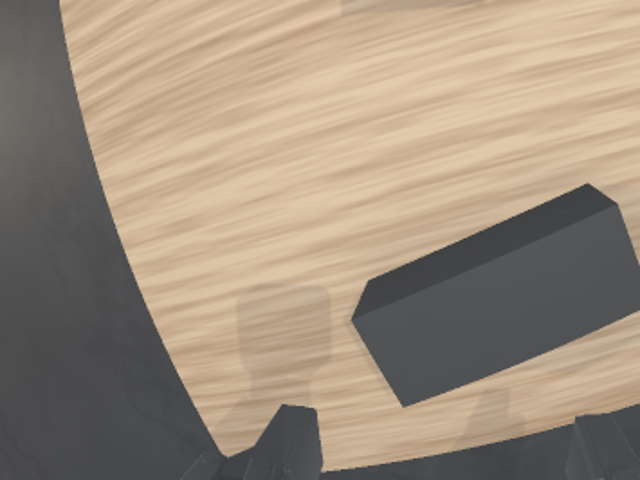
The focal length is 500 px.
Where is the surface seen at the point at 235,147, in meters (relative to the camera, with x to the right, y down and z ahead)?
(-0.042, -0.044, 0.240)

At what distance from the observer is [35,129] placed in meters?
0.271

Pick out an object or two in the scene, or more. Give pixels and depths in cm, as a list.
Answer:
- block (502, 296): 18.2 cm

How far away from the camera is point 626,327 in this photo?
21.5cm

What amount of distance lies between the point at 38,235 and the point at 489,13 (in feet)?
0.942

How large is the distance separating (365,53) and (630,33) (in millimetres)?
120

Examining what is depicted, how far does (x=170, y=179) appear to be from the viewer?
0.833ft

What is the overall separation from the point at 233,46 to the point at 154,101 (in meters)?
0.052

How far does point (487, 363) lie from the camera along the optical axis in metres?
0.192

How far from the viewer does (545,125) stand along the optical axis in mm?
200

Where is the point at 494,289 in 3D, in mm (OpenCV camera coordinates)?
(66, 19, 182)

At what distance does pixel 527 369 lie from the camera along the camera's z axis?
23.5cm

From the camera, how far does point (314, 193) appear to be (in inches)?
9.28

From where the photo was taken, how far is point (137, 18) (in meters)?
0.235
